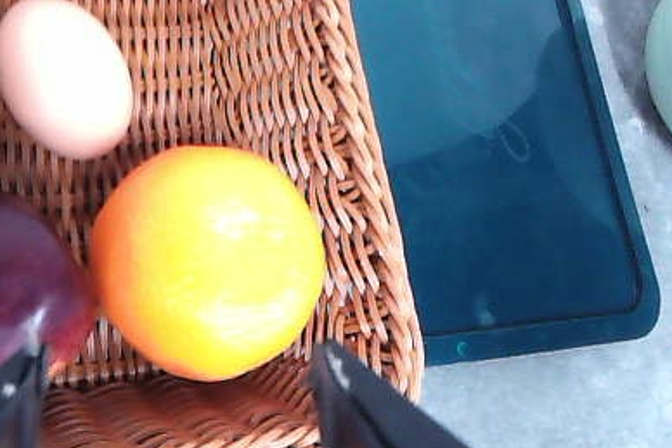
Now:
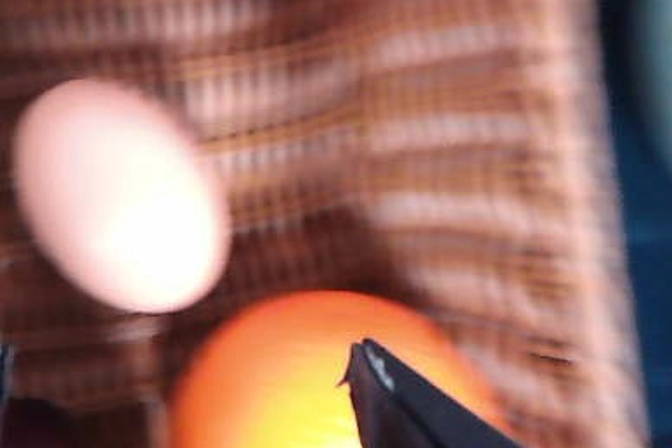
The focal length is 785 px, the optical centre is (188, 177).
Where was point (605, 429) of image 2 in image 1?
[385, 224]
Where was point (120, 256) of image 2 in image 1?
[68, 94]
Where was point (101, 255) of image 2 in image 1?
[55, 93]
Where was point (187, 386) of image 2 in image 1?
[108, 201]
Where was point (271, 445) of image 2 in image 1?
[170, 199]
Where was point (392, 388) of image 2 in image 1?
on the gripper
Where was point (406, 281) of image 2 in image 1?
hidden
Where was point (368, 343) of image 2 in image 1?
on the gripper
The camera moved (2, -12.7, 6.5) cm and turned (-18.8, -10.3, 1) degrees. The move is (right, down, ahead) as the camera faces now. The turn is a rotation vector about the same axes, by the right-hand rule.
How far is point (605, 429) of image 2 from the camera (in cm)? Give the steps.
Match in image 1: (385, 224)
Lens distortion: small
With the camera's turn undone = (385, 224) rotated by (18.8, 10.3, -1) degrees = (554, -51)
Parallax in y = -51 - 429 = -480 px
Pixels from centre = -51 - 177 = -228 px
Depth = (focal length × move down - pixels from centre × move ahead) / parallax = (785 × (-12.7) - (-228) × 6.5) / (-480) = (-9969.5 - (-1482)) / (-480) = -8487.5 / (-480) = 17.7 cm
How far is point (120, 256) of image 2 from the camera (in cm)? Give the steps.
Match in image 1: (68, 94)
Lens distortion: small
With the camera's turn undone = (68, 94) rotated by (18.8, 10.3, -1) degrees = (203, -183)
Parallax in y = -183 - 256 = -439 px
Pixels from centre = -183 - 177 = -360 px
Depth = (focal length × move down - pixels from centre × move ahead) / parallax = (785 × (-12.7) - (-360) × 6.5) / (-439) = (-9969.5 - (-2340)) / (-439) = -7629.5 / (-439) = 17.4 cm
